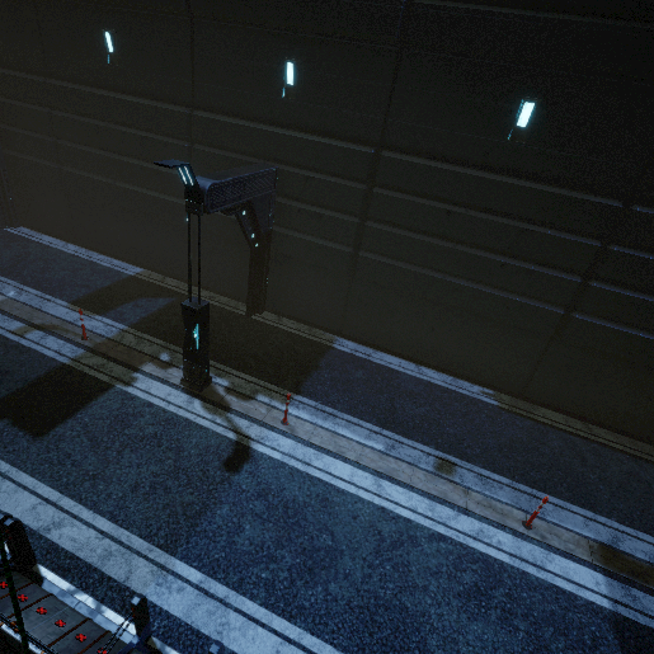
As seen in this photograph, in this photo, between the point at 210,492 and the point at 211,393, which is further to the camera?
the point at 211,393

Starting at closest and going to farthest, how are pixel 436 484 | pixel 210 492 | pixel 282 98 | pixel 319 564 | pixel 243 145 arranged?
pixel 319 564, pixel 210 492, pixel 436 484, pixel 282 98, pixel 243 145

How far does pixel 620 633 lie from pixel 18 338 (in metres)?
15.1

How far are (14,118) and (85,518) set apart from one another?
1548cm

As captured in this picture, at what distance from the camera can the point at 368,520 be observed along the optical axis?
815cm

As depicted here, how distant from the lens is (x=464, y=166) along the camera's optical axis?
10.7 metres

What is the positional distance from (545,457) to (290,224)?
9.67m

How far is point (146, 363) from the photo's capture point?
11018 millimetres

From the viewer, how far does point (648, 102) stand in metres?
8.89

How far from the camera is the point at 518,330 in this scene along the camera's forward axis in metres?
11.9

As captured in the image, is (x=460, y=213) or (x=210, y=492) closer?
(x=210, y=492)

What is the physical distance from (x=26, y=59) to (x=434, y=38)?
13838mm

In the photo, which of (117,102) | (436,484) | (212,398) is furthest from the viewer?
(117,102)

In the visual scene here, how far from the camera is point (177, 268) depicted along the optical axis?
15461 millimetres

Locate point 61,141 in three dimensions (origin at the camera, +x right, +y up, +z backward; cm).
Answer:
(-973, 675, -1462)

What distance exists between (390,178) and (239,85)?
515 cm

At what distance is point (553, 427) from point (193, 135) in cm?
1377

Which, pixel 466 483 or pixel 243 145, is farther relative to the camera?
pixel 243 145

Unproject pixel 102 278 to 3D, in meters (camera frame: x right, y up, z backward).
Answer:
(-8.28, 1.75, -14.64)

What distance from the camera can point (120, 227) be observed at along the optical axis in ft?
51.2

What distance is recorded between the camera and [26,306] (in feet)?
40.4

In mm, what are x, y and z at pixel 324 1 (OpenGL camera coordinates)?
(-85, 7780, -9930)

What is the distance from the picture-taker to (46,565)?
6.37m
